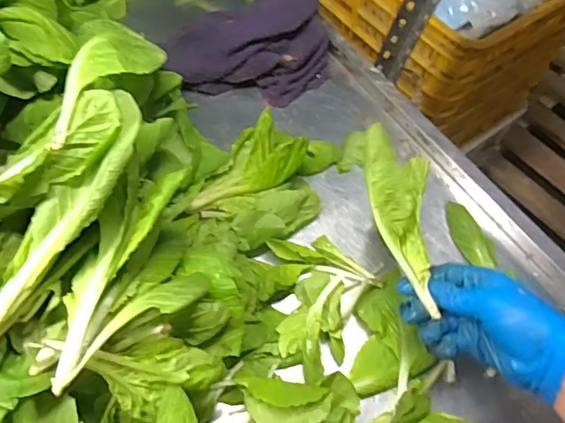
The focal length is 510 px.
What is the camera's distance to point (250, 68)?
0.61 m

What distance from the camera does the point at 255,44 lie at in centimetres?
60.5

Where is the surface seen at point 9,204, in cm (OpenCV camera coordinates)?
(-17.7, -0.5, 32.3)

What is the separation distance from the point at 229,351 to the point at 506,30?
0.65 m

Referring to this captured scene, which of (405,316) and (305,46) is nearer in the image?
(405,316)

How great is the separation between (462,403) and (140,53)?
0.41m

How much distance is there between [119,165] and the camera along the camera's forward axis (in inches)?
12.77

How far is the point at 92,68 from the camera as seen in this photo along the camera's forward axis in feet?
1.18

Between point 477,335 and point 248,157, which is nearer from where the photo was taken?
point 477,335

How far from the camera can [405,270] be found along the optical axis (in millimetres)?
438

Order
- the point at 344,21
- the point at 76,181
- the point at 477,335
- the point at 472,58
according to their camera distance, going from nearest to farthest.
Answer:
1. the point at 76,181
2. the point at 477,335
3. the point at 472,58
4. the point at 344,21

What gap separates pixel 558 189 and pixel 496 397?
1.18 meters

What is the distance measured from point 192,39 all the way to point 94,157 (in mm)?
310

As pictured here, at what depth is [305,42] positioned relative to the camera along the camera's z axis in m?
0.64

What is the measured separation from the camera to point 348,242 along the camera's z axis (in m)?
0.54

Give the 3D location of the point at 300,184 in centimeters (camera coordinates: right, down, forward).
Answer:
(1.9, -3.0, 56.2)

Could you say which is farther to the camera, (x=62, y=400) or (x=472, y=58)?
(x=472, y=58)

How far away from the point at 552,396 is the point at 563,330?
49 mm

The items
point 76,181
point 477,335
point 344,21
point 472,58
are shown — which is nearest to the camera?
point 76,181

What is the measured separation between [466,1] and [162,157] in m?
0.61

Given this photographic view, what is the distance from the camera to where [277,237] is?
1.674 feet

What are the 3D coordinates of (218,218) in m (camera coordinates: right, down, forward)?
(-0.062, 0.006, 0.491)

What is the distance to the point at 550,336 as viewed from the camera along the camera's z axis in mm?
361
